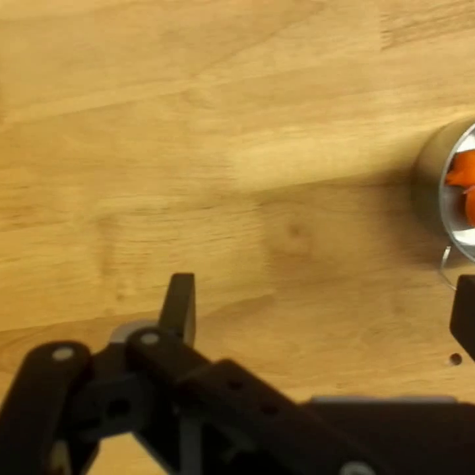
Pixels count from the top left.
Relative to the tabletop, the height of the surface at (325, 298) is 0.000 m.
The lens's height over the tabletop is 0.347 m.
